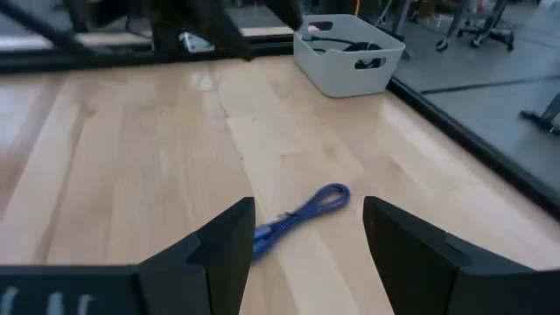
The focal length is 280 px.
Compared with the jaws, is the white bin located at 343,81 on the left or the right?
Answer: right
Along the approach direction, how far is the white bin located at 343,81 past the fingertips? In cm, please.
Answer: approximately 37.5 centimetres
